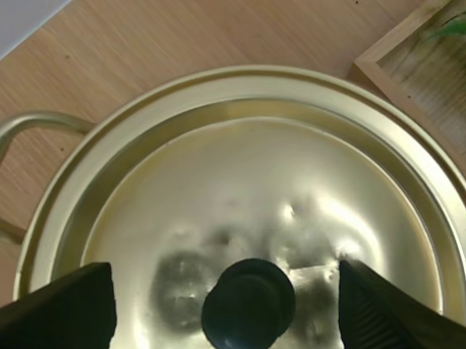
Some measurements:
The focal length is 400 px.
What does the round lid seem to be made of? Shiny gold-coloured metal
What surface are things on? Things are on a light brown surface with a wood grain.
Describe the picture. A gripper's dark fingers are on either side of the black knob on a shiny gold-coloured lid, with a looped handle at the left and part of a wooden tray or box at the upper right.
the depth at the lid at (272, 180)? 147 mm.
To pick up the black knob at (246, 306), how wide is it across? 23 mm.
